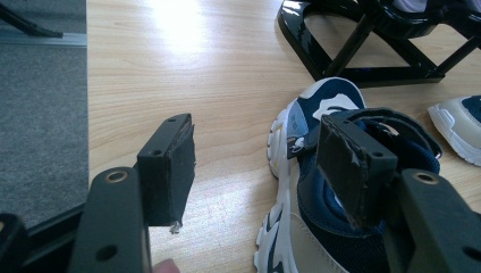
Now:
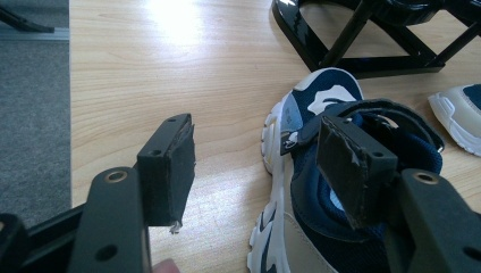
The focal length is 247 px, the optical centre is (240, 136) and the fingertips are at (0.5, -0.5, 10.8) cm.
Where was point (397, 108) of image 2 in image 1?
[397, 116]
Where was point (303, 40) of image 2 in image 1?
[307, 50]
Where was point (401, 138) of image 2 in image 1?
[401, 144]
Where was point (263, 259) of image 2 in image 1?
[270, 258]
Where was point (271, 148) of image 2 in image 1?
[277, 152]
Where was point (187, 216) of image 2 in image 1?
[197, 216]
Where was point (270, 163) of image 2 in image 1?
[276, 167]
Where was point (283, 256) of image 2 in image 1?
[289, 254]
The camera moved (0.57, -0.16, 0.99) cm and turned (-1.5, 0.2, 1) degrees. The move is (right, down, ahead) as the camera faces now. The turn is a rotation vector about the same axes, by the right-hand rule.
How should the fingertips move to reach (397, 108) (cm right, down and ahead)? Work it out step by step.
Match in image 1: (397, 116)
Lens distortion: small
Without the rotation = (397, 116) rotated by (1.5, -0.2, -1) degrees = (396, 107)
Parallax in x = 396 - 397 = -1 px, too small to triangulate
Depth ≈ 13.5 cm
Right of the camera = (x - centre x) × depth / focal length = (397 - 240) × 13.5 / 247 = 8.6 cm
Down from the camera = (y - centre y) × depth / focal length = (108 - 136) × 13.5 / 247 = -1.5 cm
From the fingertips = (right, down, depth) - fingertips = (8.6, -1.5, 13.5) - (0.5, -0.5, 10.8) = (8.1, -1.0, 2.7) cm
Between the fingers? no
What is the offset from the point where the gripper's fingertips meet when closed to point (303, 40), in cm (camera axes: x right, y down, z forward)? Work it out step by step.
Match in image 1: (307, 50)
Lens distortion: small
Without the rotation = (307, 50) rotated by (1.5, -0.2, -1) degrees = (305, 42)
Parallax in x = 305 - 303 = 2 px, too small to triangulate
Depth ≈ 32.0 cm
Right of the camera = (x - centre x) × depth / focal length = (303 - 240) × 32.0 / 247 = 8.2 cm
Down from the camera = (y - centre y) × depth / focal length = (40 - 136) × 32.0 / 247 = -12.4 cm
From the fingertips = (right, down, depth) - fingertips = (8.2, -12.4, 32.0) - (0.5, -0.5, 10.8) = (7.7, -11.9, 21.2) cm
Between the fingers? no
